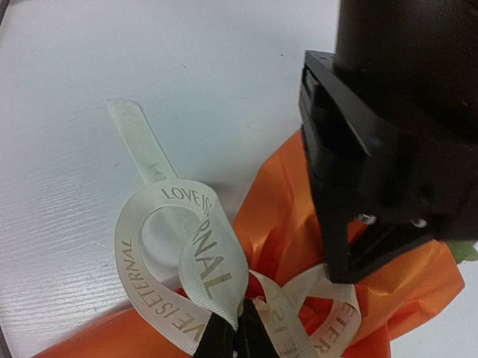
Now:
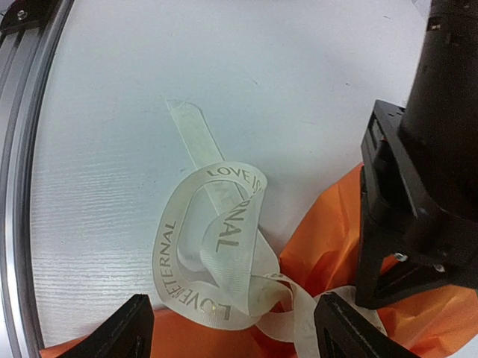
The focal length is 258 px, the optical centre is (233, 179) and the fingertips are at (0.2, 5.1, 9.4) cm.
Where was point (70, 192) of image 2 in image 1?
[13, 205]
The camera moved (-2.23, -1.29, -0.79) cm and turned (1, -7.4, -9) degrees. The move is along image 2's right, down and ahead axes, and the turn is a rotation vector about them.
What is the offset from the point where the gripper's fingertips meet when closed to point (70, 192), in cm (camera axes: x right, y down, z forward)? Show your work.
In image 1: (13, 205)
Lens distortion: too large to triangulate
Depth ≈ 18.1 cm
Right of the camera ≈ -13.3 cm
Down from the camera ≈ 1.0 cm
Offset = (right, down, depth) − fingertips = (-13.3, 1.0, 18.1) − (0.2, 5.1, 9.4) = (-13.5, -4.1, 8.7) cm
Between the fingers? no
